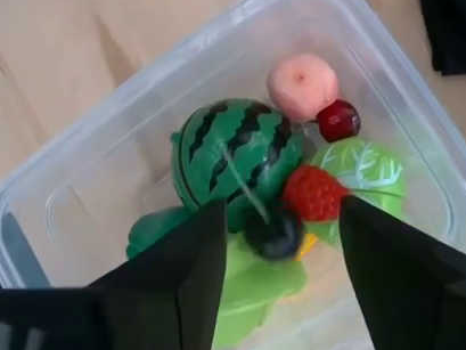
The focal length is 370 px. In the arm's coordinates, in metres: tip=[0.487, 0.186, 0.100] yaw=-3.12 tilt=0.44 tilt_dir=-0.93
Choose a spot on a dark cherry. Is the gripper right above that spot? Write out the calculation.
Dark cherry: at (275, 234)
Going straight down, the gripper lands at: (305, 194)
Offset right in the picture ~ -0.011 m
Offset up in the picture ~ -0.015 m
Picture right, in the arm's axes = (cos(yaw), sin(yaw)) = (cos(-3.12), sin(-3.12)) = (-1.000, -0.022)
Picture up, in the arm's axes = (-sin(yaw), cos(yaw)) = (0.022, -1.000)
Move = offset right * picture right + offset up * picture up = -0.011 * (-1.000, -0.022) + (-0.015) * (0.022, -1.000) = (0.011, 0.015) m
Goal = tip + move = (0.487, 0.186) + (0.011, 0.015) = (0.498, 0.201) m
Length of the move = sqrt(0.011**2 + 0.015**2) = 0.019 m
Lined up (within 0.02 m)? 0.019 < 0.02, so yes
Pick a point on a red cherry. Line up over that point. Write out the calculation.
Red cherry: at (338, 119)
Going straight down, the gripper lands at: (305, 194)
Offset right in the picture ~ 0.011 m
Offset up in the picture ~ 0.033 m
Picture right, in the arm's axes = (cos(yaw), sin(yaw)) = (cos(-3.12), sin(-3.12)) = (-1.000, -0.022)
Picture up, in the arm's axes = (-sin(yaw), cos(yaw)) = (0.022, -1.000)
Move = offset right * picture right + offset up * picture up = 0.011 * (-1.000, -0.022) + 0.033 * (0.022, -1.000) = (-0.010, -0.033) m
Goal = tip + move = (0.487, 0.186) + (-0.010, -0.033) = (0.477, 0.153) m
Length of the move = sqrt((-0.010)**2 + (-0.033)**2) = 0.034 m
Lined up already (within 0.02 m)? 0.034 >= 0.02, so no
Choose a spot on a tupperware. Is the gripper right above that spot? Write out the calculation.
Tupperware: at (65, 209)
Going straight down, the gripper lands at: (305, 194)
Offset right in the picture ~ -0.152 m
Offset up in the picture ~ -0.021 m
Picture right, in the arm's axes = (cos(yaw), sin(yaw)) = (cos(-3.12), sin(-3.12)) = (-1.000, -0.022)
Picture up, in the arm's axes = (-sin(yaw), cos(yaw)) = (0.022, -1.000)
Move = offset right * picture right + offset up * picture up = -0.152 * (-1.000, -0.022) + (-0.021) * (0.022, -1.000) = (0.152, 0.024) m
Goal = tip + move = (0.487, 0.186) + (0.152, 0.024) = (0.639, 0.210) m
Length of the move = sqrt(0.152**2 + 0.024**2) = 0.154 m
Lined up (within 0.02 m)? 0.154 >= 0.02, so no
